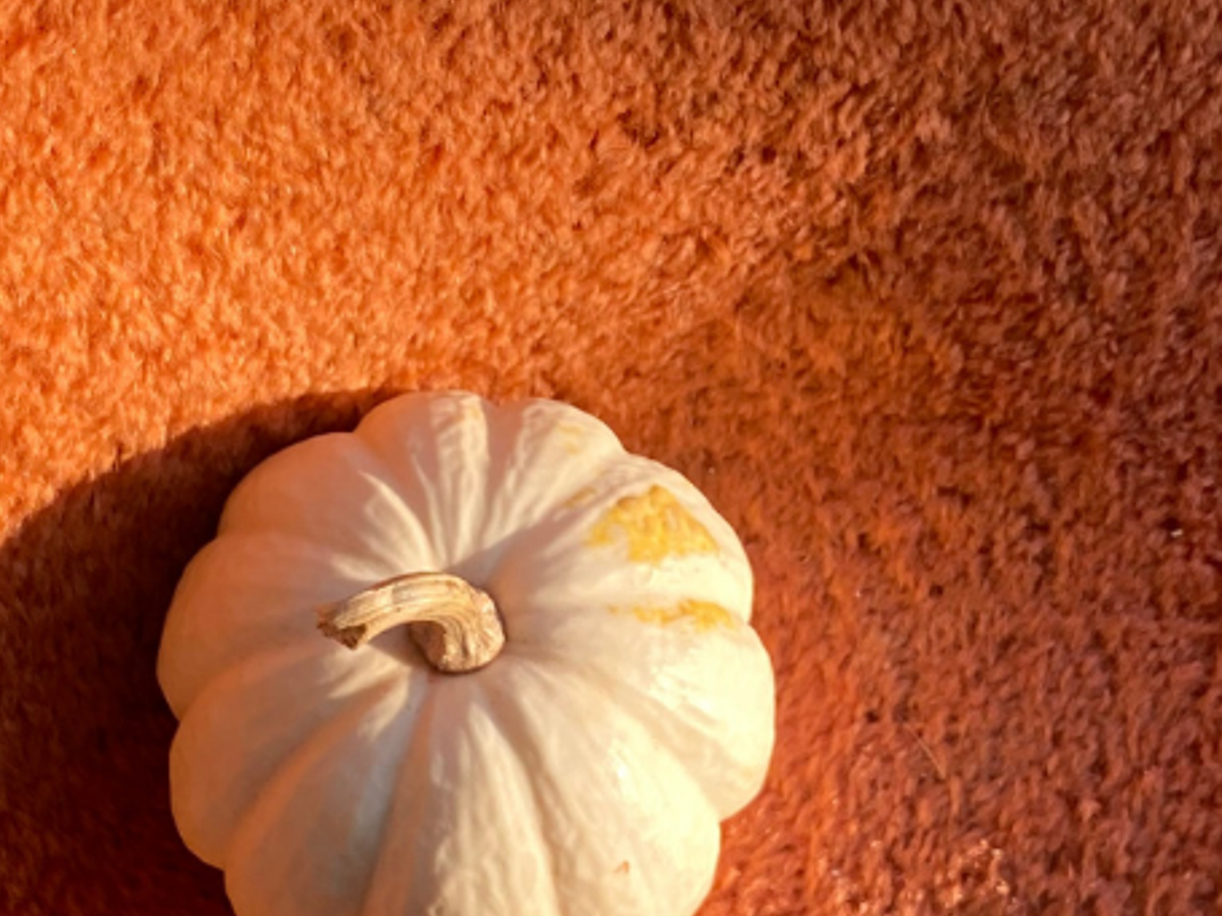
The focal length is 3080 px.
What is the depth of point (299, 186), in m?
0.402
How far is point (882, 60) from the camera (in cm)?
41.0
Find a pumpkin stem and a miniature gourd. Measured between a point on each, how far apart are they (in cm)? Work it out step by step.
Pumpkin stem: pixel (428, 616), depth ~ 37.6 cm
Miniature gourd: pixel (463, 702), depth ~ 38.5 cm
Offset in the image plane ~ 1.1 cm
Depth offset = 38.5 - 37.6 = 0.9 cm
Distance = sqrt(offset in the image plane**2 + depth offset**2) = sqrt(1.1**2 + 0.9**2) = 1.4 cm
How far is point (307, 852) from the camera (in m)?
0.388
